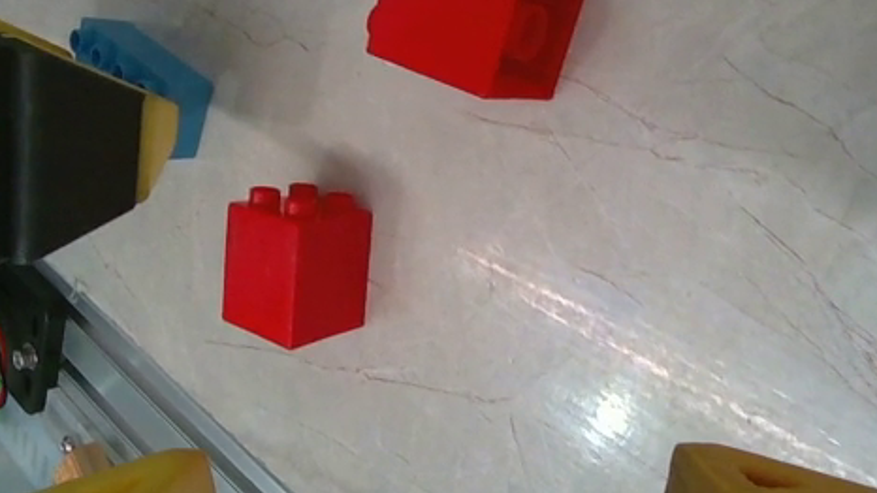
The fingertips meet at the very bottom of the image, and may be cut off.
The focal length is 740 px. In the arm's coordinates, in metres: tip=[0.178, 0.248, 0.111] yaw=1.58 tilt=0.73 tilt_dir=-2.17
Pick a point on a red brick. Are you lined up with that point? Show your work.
Red brick: at (298, 266)
Going straight down, the gripper lands at: (690, 329)
Offset right in the picture ~ -0.102 m
Offset up in the picture ~ 0.011 m
Picture right, in the arm's axes = (cos(yaw), sin(yaw)) = (cos(1.58), sin(1.58)) = (-0.009, 1.000)
Picture up, in the arm's axes = (-sin(yaw), cos(yaw)) = (-1.000, -0.009)
Move = offset right * picture right + offset up * picture up = -0.102 * (-0.009, 1.000) + 0.011 * (-1.000, -0.009) = (-0.010, -0.102) m
Goal = tip + move = (0.178, 0.248) + (-0.010, -0.102) = (0.168, 0.146) m
Distance to move = sqrt((-0.010)**2 + (-0.102)**2) = 0.102 m
Lined up (within 0.02 m)? 0.102 >= 0.02, so no
